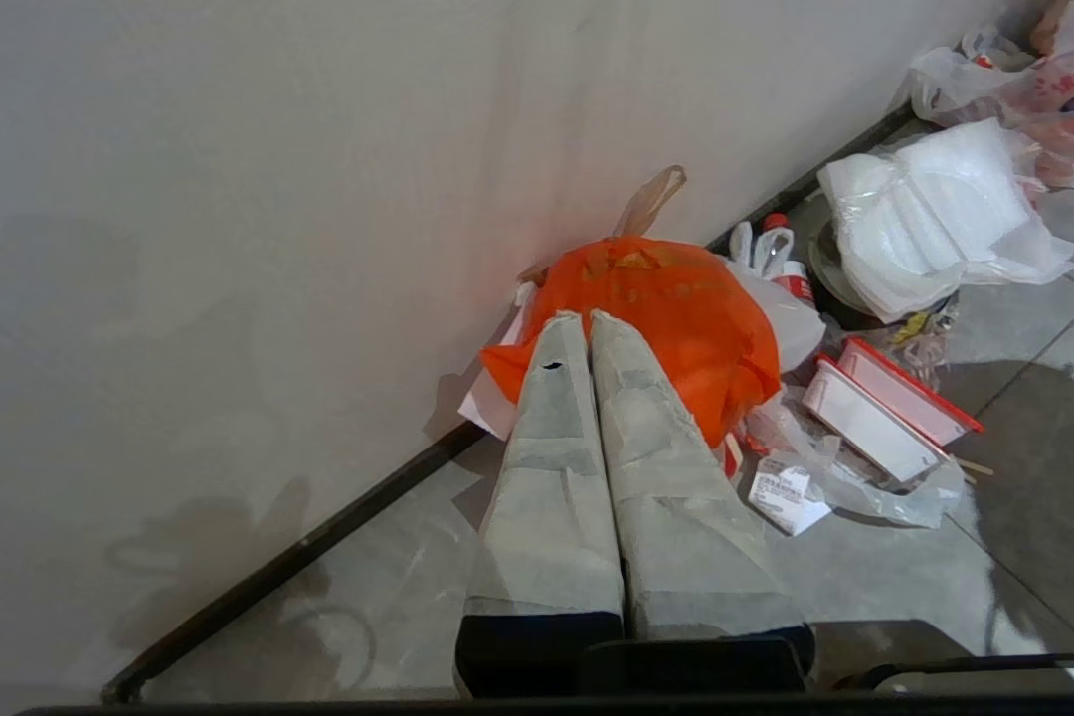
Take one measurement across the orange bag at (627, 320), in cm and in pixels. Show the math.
Physical size: about 20.0 cm
Edges: (569, 252), (724, 434)
Apparent size = sqrt((724 - 569)^2 + (434 - 252)^2) = 239 px
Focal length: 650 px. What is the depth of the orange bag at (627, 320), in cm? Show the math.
Distance from the camera = focal length * physical size / apparent size = 650 * 20.0 / 239 = 54.4 cm
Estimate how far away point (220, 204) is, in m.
0.336
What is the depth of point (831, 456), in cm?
71.6
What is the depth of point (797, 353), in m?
0.627
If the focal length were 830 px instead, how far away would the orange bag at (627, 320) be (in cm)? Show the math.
Distance from the camera = focal length * physical size / apparent size = 830 * 20.0 / 239 = 69.5 cm
